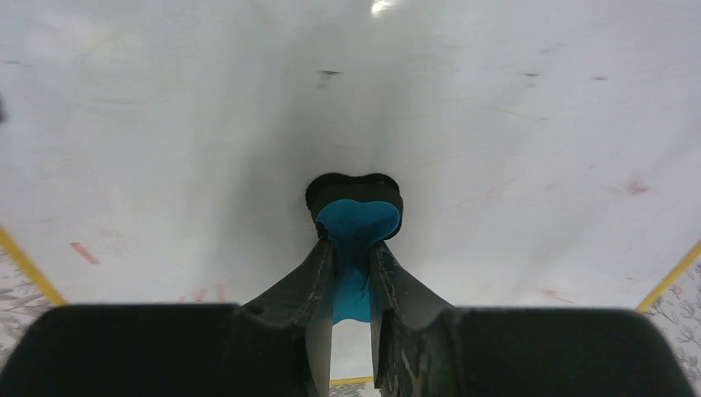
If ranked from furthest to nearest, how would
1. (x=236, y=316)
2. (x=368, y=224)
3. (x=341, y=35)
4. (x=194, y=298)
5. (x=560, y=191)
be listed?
(x=194, y=298) > (x=560, y=191) > (x=368, y=224) > (x=341, y=35) > (x=236, y=316)

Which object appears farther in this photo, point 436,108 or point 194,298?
point 194,298

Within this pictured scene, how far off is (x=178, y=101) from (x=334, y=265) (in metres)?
0.075

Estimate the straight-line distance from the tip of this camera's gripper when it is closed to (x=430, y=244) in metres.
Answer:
0.043

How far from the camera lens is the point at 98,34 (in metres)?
0.101

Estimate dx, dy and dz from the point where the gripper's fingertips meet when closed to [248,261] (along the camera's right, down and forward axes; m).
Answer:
(-0.048, 0.010, 0.016)

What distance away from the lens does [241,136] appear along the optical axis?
12.6 cm

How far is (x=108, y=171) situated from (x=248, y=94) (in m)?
0.061

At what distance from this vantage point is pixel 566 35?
11.5 centimetres

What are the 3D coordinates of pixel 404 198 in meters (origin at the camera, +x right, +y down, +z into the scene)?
(0.021, -0.002, 0.151)

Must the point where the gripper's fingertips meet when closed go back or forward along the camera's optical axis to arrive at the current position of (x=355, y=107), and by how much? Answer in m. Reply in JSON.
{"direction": "back", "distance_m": 0.026}

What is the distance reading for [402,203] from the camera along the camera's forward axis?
135 millimetres

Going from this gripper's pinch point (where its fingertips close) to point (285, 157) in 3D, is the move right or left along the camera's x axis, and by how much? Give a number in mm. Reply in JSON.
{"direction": "left", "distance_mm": 24}

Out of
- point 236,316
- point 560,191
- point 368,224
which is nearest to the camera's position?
point 236,316

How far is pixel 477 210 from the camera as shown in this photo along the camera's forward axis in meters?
0.161

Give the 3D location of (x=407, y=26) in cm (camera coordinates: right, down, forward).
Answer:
(1.6, -5.4, 10.8)

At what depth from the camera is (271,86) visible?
0.116 meters

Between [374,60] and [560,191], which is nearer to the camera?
[374,60]

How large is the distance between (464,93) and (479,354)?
11.0cm

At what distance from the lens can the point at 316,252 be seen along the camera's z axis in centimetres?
12.2

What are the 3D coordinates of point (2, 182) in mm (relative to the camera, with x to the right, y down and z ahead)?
(-125, -7, 126)

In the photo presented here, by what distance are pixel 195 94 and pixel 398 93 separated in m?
0.067

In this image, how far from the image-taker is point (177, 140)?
12.4 cm

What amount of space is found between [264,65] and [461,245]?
0.394 feet

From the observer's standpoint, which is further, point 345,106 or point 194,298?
point 194,298

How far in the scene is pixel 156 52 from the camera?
10.6 centimetres

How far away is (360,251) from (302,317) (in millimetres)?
68
